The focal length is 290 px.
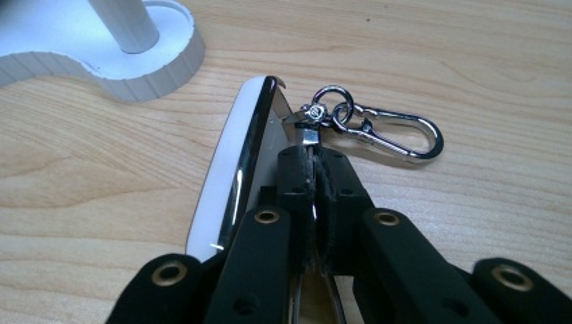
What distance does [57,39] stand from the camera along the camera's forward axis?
15.0 centimetres

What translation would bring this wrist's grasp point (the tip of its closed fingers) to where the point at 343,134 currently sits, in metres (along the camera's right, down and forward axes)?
(0.014, -0.018, 0.006)

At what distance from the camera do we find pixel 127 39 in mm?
136

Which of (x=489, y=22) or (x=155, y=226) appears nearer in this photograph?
(x=155, y=226)

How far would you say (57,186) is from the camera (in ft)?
0.41

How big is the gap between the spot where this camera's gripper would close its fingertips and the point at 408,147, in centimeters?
4.5

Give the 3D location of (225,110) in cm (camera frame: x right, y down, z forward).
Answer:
(-2.8, -2.4, 13.8)

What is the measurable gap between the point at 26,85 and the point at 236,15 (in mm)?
120

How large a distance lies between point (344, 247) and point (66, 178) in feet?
0.41

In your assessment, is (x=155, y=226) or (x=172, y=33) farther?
(x=172, y=33)

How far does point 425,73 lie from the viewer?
0.458 feet

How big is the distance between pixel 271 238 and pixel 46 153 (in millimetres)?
131

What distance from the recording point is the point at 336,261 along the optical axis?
0.08m

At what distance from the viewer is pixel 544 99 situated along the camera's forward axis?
0.421 ft

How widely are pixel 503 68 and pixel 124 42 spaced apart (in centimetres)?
17.9

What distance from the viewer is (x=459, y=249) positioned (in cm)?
10.3

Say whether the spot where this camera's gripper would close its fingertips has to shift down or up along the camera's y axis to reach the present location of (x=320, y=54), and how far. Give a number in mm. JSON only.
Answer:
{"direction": "up", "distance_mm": 61}

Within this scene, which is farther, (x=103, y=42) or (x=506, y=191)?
(x=103, y=42)

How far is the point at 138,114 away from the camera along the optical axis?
0.14 m

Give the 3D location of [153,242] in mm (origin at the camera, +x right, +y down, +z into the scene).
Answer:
(-51, 31, 112)

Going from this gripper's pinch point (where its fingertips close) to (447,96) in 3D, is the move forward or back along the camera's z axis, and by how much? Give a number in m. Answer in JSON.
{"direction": "forward", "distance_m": 0.020}

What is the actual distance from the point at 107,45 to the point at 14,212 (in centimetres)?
8.7

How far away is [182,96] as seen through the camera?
0.14 metres

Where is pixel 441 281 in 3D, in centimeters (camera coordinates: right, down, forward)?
(2.8, 2.1, 5.2)

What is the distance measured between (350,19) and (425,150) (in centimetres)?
8.6
